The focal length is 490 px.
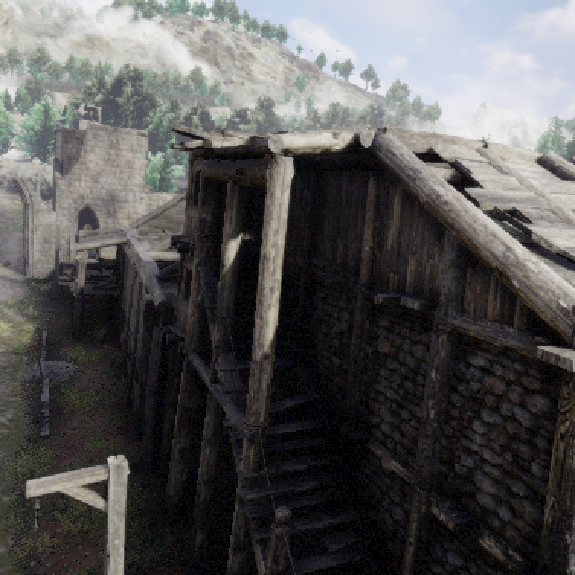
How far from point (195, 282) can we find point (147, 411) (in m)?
5.59

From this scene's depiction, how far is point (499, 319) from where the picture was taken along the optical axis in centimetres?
693

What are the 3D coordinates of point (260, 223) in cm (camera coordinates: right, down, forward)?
(-74, -184, 1378)

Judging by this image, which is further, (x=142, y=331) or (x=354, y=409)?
(x=142, y=331)

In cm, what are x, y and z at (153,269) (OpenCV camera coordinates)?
(-501, -74, 1873)

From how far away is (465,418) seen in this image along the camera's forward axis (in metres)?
7.42

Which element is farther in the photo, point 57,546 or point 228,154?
point 57,546

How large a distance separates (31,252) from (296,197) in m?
28.5

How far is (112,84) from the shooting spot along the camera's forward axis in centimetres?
7632

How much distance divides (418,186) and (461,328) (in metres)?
2.55

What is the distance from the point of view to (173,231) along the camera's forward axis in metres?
31.5

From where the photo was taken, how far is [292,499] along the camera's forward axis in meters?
9.67

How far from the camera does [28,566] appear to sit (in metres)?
12.7

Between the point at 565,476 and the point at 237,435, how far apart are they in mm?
6118

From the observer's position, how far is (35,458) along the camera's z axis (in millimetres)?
16891

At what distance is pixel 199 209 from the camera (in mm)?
13018

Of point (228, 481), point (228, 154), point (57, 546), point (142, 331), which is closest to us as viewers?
point (228, 154)

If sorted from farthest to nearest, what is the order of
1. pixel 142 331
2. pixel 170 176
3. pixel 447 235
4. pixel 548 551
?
pixel 170 176 → pixel 142 331 → pixel 447 235 → pixel 548 551

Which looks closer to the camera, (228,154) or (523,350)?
(523,350)

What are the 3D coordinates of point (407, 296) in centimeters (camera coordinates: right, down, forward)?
(212, 14, 843)

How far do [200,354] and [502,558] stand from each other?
8.95 meters

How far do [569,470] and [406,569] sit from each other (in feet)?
12.8

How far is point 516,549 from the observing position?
6.57 m
